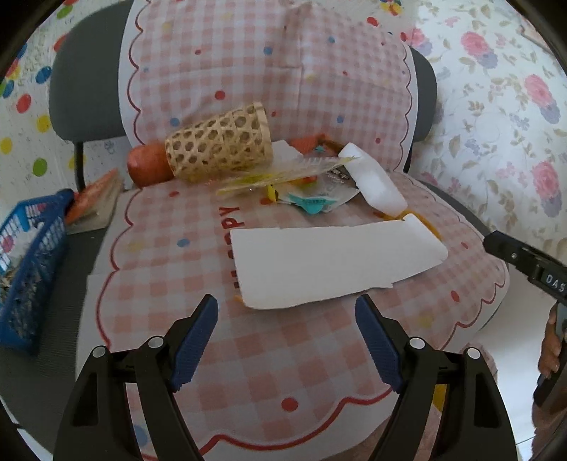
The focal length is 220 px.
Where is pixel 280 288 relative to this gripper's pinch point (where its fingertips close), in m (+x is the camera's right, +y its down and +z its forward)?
(-0.003, -0.003, 0.017)

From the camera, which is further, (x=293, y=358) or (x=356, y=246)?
(x=356, y=246)

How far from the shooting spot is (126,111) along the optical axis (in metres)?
0.216

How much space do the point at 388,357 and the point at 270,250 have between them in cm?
12.3

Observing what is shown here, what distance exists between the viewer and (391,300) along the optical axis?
0.532ft

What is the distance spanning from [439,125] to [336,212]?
0.644 m

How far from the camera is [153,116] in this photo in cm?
24.1

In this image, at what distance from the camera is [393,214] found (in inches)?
10.16

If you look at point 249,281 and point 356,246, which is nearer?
point 249,281

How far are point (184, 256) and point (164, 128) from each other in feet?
0.739

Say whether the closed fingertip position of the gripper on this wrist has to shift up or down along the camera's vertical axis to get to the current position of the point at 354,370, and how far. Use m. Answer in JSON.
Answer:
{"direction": "down", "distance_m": 0.048}

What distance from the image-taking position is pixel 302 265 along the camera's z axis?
0.169 meters

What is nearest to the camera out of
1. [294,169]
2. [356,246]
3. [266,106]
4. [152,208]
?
[356,246]

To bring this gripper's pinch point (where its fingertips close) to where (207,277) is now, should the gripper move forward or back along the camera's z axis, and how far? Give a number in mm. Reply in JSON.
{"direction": "forward", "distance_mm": 32}

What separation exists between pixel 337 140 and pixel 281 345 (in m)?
0.380

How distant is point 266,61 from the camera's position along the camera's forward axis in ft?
0.780

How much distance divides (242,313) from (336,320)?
0.065m

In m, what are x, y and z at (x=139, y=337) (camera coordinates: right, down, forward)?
(-0.100, 0.066, 0.115)

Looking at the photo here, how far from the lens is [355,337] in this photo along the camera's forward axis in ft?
0.437

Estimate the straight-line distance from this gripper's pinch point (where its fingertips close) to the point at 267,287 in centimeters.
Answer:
1.9

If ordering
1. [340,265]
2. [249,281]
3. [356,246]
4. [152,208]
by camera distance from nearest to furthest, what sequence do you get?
[249,281]
[340,265]
[356,246]
[152,208]

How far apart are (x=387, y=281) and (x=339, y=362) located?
0.086 metres

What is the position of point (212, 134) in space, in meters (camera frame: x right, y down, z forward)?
(-0.086, -0.128, 0.230)

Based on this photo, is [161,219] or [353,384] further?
[161,219]

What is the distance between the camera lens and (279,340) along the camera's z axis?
130 mm

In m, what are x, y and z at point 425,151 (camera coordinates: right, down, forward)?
(0.497, -0.316, 0.609)

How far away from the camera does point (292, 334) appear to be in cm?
13.3
